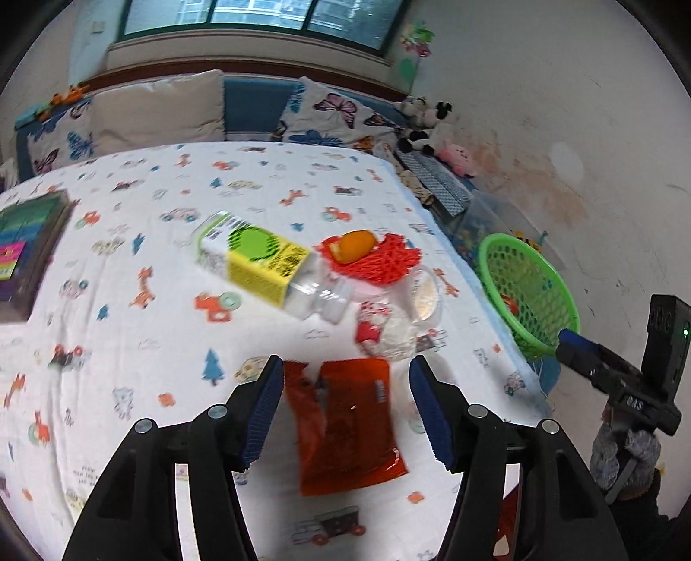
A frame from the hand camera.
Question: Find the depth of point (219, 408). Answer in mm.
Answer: 76 millimetres

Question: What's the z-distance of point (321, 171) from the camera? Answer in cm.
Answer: 45.6 centimetres

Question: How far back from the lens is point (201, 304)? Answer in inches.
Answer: 8.9 inches

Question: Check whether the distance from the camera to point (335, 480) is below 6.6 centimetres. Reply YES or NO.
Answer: NO

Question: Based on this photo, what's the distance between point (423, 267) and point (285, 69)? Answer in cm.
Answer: 143.8 centimetres

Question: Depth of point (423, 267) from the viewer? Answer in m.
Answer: 0.280 metres

